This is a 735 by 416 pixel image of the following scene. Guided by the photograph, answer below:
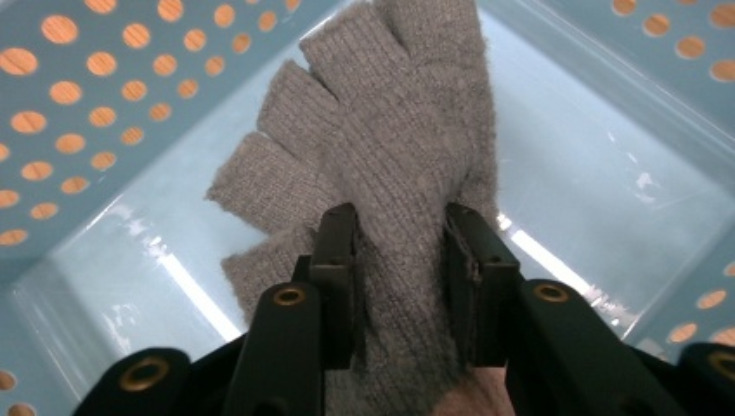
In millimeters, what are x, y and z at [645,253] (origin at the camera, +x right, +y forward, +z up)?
(113, 151, -19)

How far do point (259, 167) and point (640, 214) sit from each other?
15.5cm

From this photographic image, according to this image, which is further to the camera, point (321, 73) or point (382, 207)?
point (321, 73)

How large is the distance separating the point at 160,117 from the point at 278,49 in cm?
6.3

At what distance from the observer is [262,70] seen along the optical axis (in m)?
0.182

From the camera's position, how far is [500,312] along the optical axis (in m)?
0.075

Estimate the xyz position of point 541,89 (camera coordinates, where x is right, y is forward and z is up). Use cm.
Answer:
(8.0, 17.1, 5.4)

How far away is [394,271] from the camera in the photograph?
0.094 meters

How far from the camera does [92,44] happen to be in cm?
12.2

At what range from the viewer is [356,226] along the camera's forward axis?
0.095 m

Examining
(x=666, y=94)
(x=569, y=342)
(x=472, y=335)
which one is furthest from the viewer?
(x=666, y=94)

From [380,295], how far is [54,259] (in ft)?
0.526

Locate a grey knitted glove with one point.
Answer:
(389, 163)

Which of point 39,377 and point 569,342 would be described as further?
point 39,377

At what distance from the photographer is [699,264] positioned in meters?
0.145

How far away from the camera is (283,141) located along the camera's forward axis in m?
0.139

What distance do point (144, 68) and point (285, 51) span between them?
2.61 inches

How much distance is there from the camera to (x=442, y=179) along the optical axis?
0.328ft
